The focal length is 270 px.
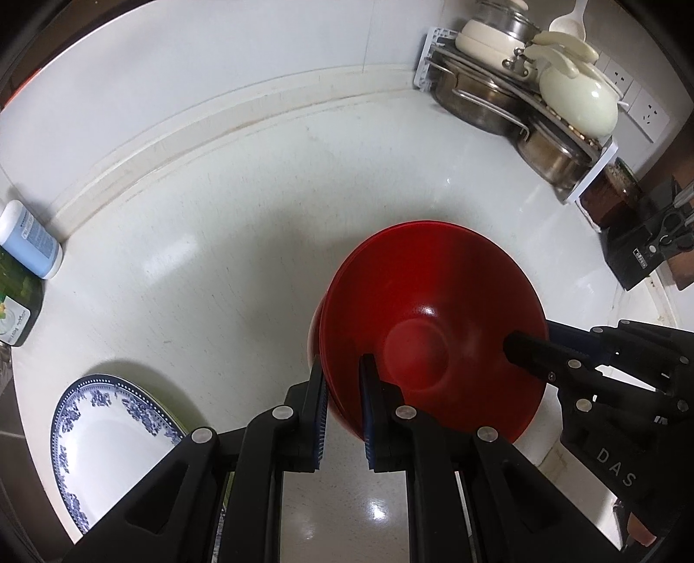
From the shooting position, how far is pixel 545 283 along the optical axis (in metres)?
0.254

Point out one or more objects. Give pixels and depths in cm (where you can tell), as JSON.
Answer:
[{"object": "blue-and-white patterned plate", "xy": [113, 425]}, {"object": "blue pump bottle", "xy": [31, 238]}, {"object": "white counter", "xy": [243, 243], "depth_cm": 23.5}, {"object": "black knife block", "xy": [642, 251]}]

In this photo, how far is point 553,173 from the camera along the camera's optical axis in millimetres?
329

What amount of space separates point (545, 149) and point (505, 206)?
187mm

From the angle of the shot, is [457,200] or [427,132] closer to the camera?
[457,200]

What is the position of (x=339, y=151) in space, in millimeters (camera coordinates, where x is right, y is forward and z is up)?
(-5, 302, 181)

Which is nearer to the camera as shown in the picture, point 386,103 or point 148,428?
point 148,428

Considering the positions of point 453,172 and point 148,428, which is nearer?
point 148,428

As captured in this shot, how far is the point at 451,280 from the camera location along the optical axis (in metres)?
0.148

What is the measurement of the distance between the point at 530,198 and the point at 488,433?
39.9 cm

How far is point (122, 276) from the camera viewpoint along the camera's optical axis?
0.209 m

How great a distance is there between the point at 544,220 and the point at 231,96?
0.480 meters

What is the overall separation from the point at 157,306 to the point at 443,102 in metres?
0.566

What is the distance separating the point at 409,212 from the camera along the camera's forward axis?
0.269m

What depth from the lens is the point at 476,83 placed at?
1.023 ft

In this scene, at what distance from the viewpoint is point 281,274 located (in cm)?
22.6

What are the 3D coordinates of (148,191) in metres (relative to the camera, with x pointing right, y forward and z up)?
(-0.250, 0.256, 0.132)

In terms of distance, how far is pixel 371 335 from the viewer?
144mm
